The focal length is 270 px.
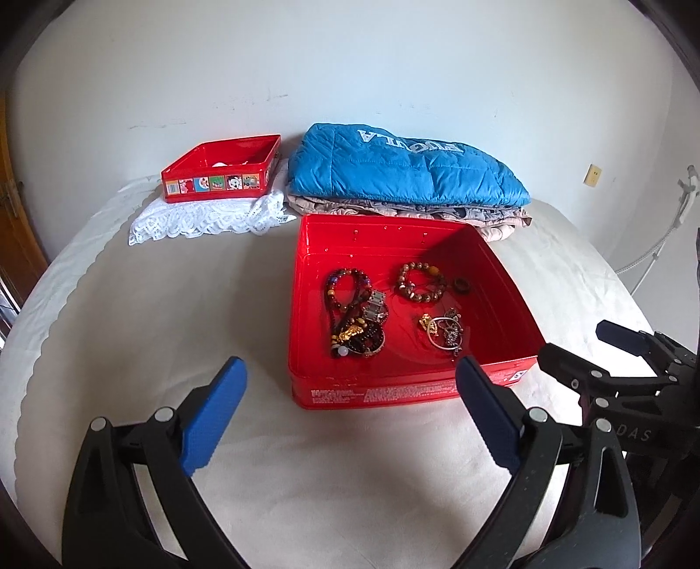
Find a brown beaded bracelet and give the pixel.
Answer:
(420,282)

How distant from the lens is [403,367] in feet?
0.880

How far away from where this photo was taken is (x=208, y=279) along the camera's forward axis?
0.329 meters

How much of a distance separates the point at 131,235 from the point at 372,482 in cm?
53.5

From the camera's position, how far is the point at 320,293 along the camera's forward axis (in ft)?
1.093

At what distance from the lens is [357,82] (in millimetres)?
513

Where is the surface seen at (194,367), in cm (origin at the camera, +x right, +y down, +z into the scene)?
(-16.6, 8.3, 23.9)

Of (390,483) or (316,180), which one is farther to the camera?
(316,180)

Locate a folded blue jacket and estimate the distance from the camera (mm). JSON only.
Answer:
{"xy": [403, 169], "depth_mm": 424}

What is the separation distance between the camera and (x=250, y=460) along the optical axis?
0.186m

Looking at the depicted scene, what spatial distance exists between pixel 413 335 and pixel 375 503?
0.609 feet

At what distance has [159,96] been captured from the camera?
439 mm

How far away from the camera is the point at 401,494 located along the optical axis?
177 millimetres

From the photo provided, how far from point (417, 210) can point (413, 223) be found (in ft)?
0.353

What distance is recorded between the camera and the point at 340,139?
0.451 metres

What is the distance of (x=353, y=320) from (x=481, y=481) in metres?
0.218

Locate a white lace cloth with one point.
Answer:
[206,217]

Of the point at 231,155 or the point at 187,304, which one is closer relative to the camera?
the point at 187,304

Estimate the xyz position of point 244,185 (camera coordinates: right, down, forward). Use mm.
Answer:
(-198, -189, 445)

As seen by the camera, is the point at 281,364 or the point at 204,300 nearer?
the point at 281,364

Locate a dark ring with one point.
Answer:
(462, 287)

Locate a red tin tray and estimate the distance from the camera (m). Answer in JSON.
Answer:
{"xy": [411, 390], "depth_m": 0.211}
